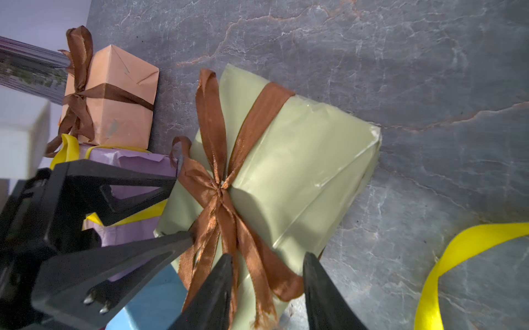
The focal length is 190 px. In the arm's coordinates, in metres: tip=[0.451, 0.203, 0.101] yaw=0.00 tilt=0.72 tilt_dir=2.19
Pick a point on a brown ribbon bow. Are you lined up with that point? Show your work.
Brown ribbon bow: at (219, 220)
Where the gripper would land if lowered straight down: (279, 254)
Offset right in the picture: about -0.042 m
Offset up in the picture: about 0.015 m
Picture right, in the arm's axes = (cos(yaw), sin(yaw)) = (cos(0.00), sin(0.00)) = (1.000, 0.000)
Picture up, in the arm's axes = (-sin(yaw), cos(yaw)) = (0.000, 1.000)
Move = offset right * picture right + offset up * picture up = -0.042 * (1.000, 0.000) + 0.015 * (0.000, 1.000) = (-0.042, 0.015) m
Goal = tip + move = (0.451, 0.203) + (-0.042, 0.015) = (0.409, 0.218) m
Length of the move = sqrt((-0.042)^2 + 0.015^2) = 0.045 m
Lined up (within 0.02 m)? 0.045 >= 0.02, so no
